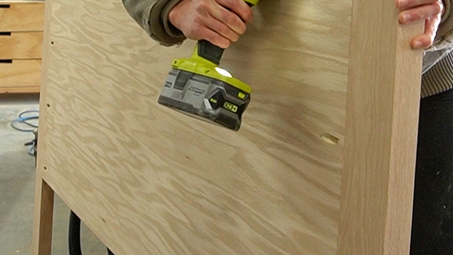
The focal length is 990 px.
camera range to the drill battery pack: 1.31 metres
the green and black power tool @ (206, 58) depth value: 1.35 metres
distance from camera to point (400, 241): 1.24 metres
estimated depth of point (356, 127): 1.25 metres
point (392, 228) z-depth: 1.23 metres
